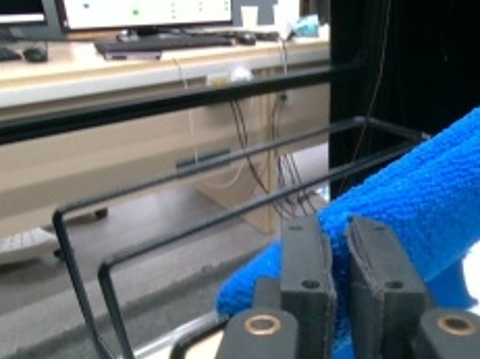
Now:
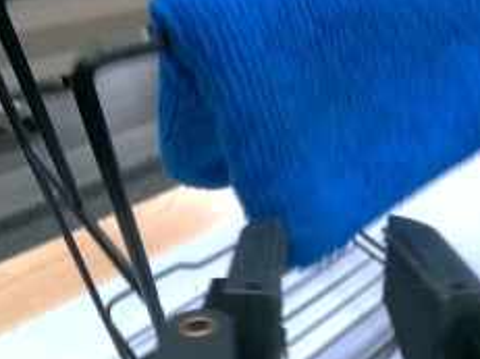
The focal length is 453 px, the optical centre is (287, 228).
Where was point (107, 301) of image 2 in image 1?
out of view
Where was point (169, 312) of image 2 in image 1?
out of view
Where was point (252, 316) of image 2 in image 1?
on the gripper
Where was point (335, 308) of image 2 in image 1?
out of view
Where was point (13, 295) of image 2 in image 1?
out of view
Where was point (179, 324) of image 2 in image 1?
on the gripper
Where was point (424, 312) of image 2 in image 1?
on the gripper
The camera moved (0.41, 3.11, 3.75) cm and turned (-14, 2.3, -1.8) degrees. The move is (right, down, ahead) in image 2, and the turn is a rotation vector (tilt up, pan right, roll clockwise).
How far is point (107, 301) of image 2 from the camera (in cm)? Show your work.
Same point in image 1: out of view, so can't triangulate
Depth ~ 36.3 cm
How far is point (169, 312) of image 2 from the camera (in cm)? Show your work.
Same point in image 1: out of view, so can't triangulate
Depth ~ 35.9 cm
